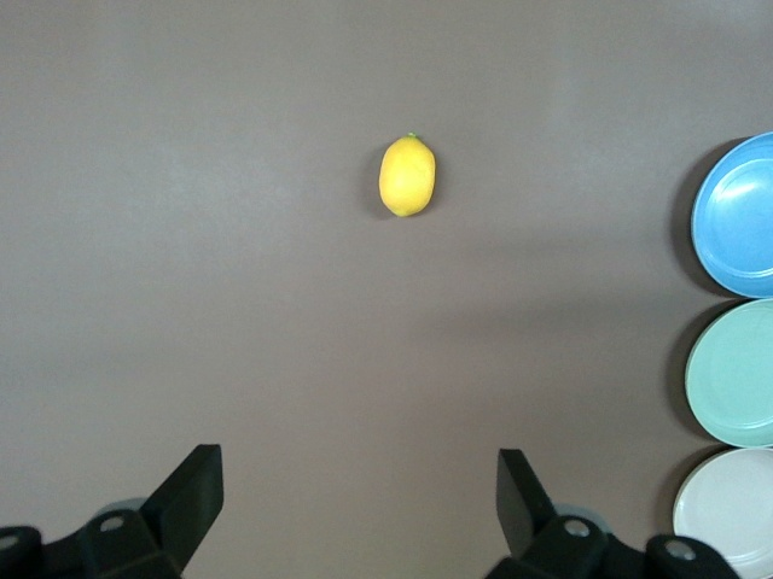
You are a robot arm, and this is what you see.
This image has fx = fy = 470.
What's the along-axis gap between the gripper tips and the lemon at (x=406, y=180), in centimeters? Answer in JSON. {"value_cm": 35.4}
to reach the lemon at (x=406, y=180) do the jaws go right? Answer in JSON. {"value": true}
